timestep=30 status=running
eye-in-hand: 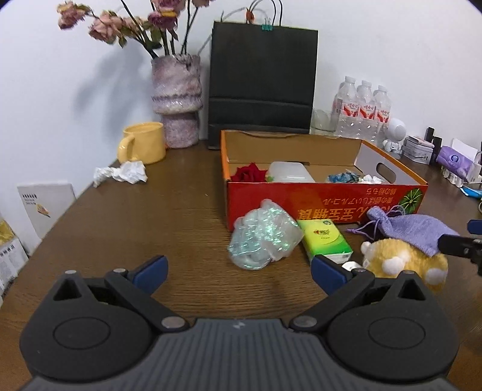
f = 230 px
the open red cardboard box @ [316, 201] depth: 266 mm
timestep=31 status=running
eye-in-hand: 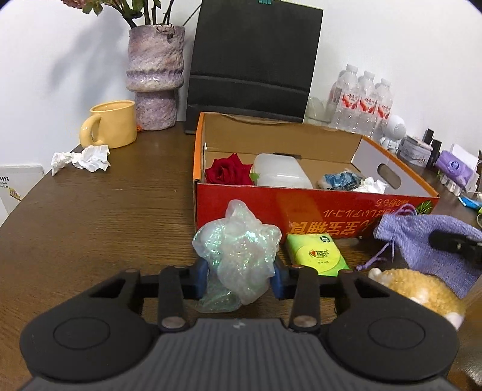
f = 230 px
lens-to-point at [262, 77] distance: 416 mm
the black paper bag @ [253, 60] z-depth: 395 mm
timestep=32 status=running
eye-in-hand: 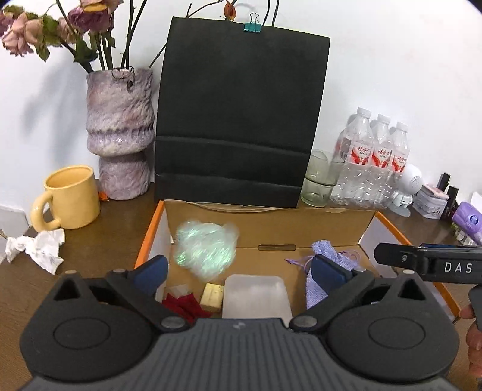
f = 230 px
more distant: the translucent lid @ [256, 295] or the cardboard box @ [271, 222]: the cardboard box
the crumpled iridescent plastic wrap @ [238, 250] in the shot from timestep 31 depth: 124 mm
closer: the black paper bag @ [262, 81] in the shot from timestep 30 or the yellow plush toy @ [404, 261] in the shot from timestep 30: the yellow plush toy
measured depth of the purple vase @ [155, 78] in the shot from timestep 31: 387 mm
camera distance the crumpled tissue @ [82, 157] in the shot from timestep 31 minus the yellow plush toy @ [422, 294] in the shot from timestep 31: 177 mm
